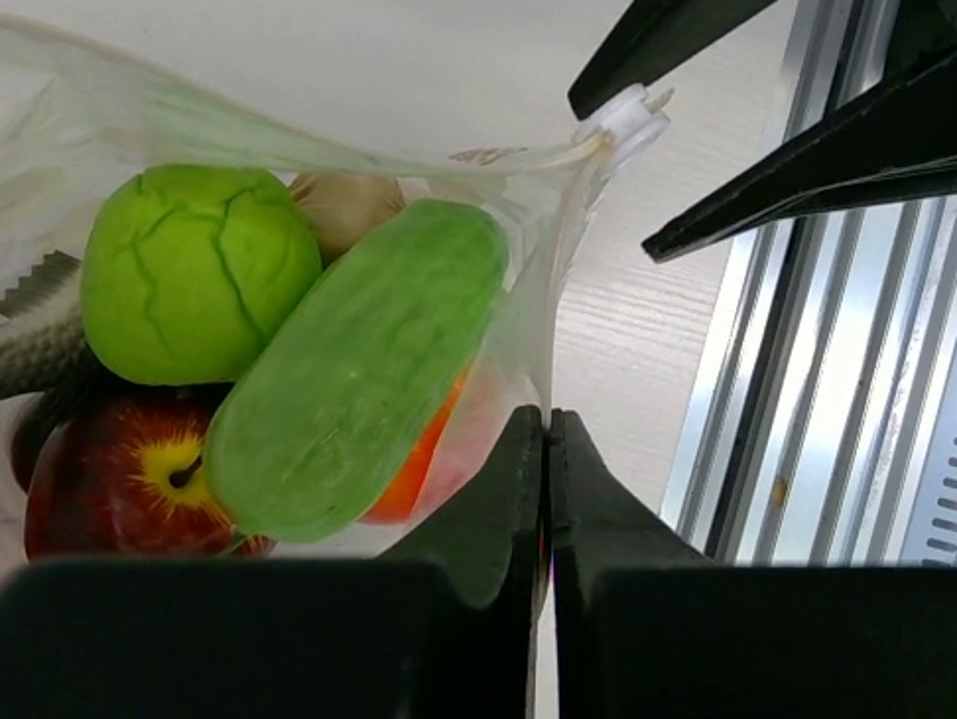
<question>If the image were cropped to keep only x < width / 2, would the green fruit at (201, 255) be cut out?</question>
<answer>No.</answer>
<question>Which half of the picture would contain the red apple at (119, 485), right or left, after a flip that keeps the top and bottom edges where they are?</question>
<answer>Right.</answer>
<question>In the camera's view, shifting the gripper which way, right or left, would widen the sideways gap to the green fruit at (201, 255)?</question>
<answer>Right.</answer>
